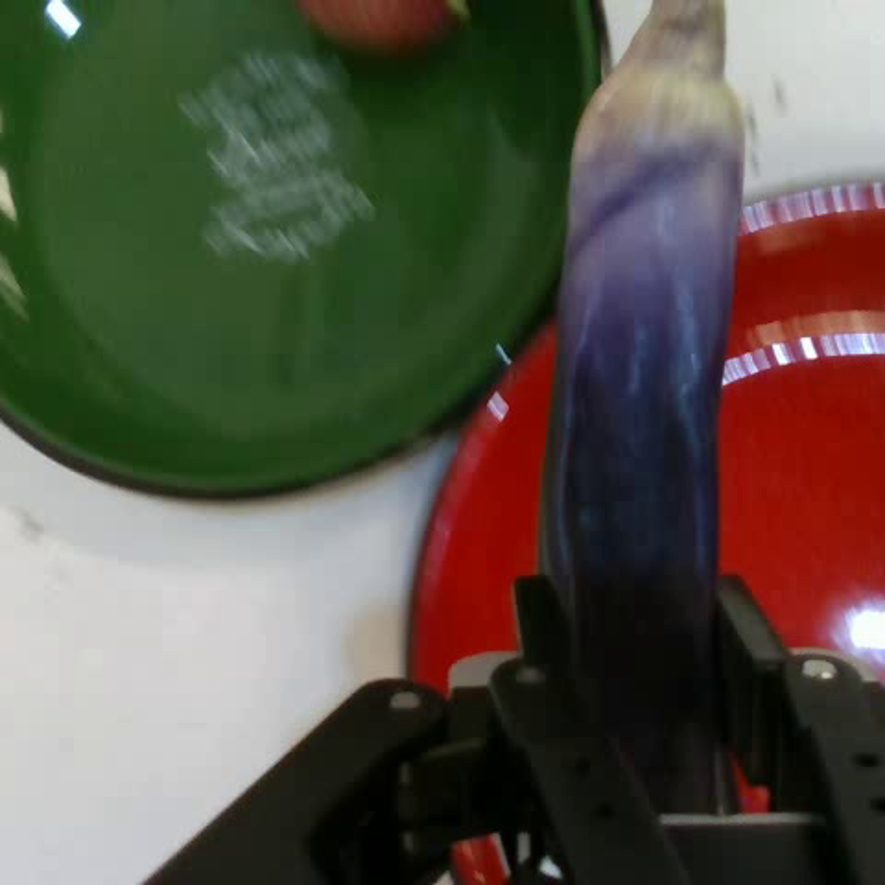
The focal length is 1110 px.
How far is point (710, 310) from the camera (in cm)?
15.7
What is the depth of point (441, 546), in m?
0.306
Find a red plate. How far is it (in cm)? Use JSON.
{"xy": [867, 443], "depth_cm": 31.5}
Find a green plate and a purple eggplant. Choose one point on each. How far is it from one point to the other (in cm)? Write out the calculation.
Green plate: at (225, 249), depth ≈ 36.5 cm
Purple eggplant: at (631, 483), depth ≈ 16.0 cm
Gap across the image ≈ 11.8 cm
Depth gap = 36.5 − 16.0 = 20.5 cm
Straight-line distance = √(gap across the image² + depth gap²) = √(11.8² + 20.5²) = 23.7 cm
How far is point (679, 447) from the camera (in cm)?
15.9
